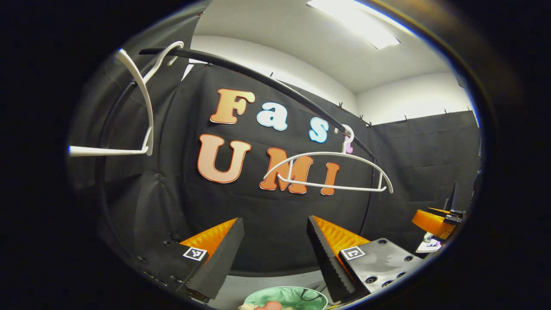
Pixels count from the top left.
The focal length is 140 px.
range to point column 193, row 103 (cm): 76
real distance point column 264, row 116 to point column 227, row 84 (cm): 42
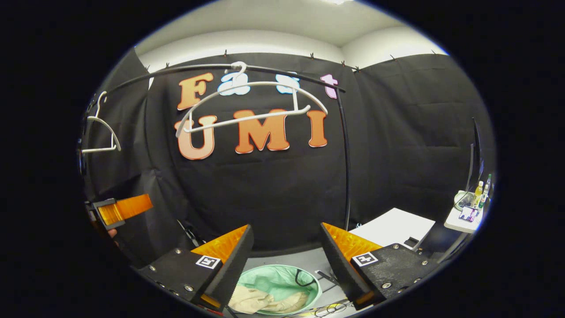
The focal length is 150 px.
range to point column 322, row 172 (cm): 102
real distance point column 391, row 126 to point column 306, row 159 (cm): 87
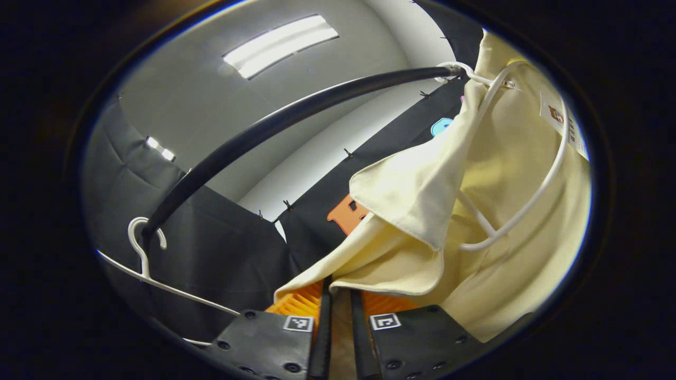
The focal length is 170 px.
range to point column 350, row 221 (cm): 83
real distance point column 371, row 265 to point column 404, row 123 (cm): 99
